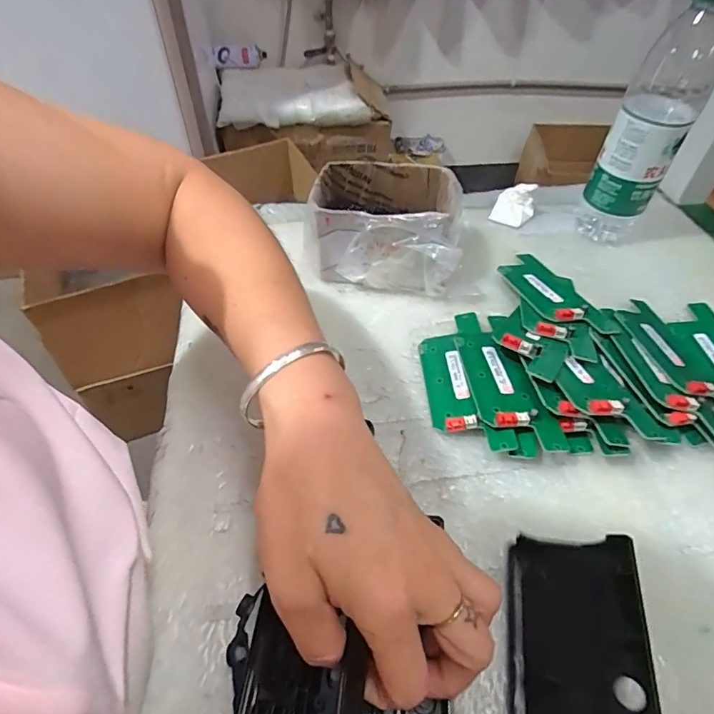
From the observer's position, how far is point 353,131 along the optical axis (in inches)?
56.20

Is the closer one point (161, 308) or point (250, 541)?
point (250, 541)

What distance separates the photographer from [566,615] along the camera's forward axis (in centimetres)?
25.5

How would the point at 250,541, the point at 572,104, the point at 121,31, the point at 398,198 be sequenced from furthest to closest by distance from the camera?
the point at 572,104 > the point at 121,31 > the point at 398,198 > the point at 250,541

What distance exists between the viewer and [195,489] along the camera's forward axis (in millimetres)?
321

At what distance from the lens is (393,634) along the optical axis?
0.605ft

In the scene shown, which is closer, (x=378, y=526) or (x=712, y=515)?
(x=378, y=526)

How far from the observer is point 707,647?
0.27 metres

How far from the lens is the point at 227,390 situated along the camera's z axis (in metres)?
0.37

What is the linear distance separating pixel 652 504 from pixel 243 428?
0.29 meters

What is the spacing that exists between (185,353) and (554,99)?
197.3 cm

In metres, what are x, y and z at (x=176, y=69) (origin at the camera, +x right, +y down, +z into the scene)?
(-0.417, -0.662, 1.096)

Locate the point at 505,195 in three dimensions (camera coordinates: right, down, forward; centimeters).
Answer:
(16.3, -17.8, 52.8)

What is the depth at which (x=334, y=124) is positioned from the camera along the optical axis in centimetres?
147.0

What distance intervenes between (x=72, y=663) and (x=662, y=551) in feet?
1.05

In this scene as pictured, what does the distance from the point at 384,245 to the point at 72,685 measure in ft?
1.16

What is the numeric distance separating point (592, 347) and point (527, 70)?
1911 mm

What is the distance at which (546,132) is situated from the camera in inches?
73.48

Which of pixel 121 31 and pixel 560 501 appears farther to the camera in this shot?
pixel 121 31

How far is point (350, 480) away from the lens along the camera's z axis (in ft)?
0.65

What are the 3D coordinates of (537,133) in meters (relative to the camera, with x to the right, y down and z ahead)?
(0.707, -0.873, 1.870)

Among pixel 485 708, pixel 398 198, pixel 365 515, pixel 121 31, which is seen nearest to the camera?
pixel 365 515

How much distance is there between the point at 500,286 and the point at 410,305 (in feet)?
0.30
